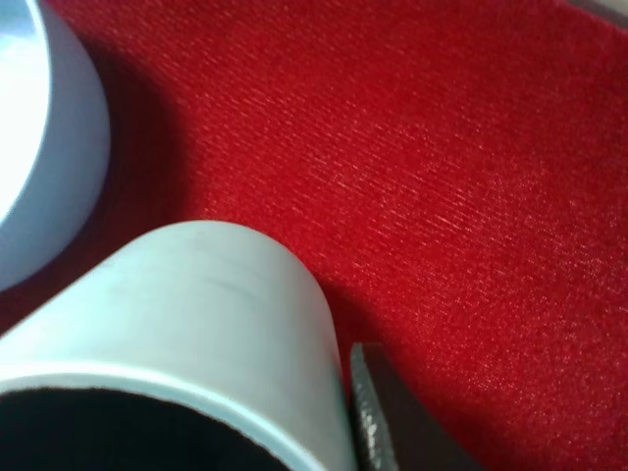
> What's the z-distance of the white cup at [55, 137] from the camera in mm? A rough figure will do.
Around 155 millimeters.
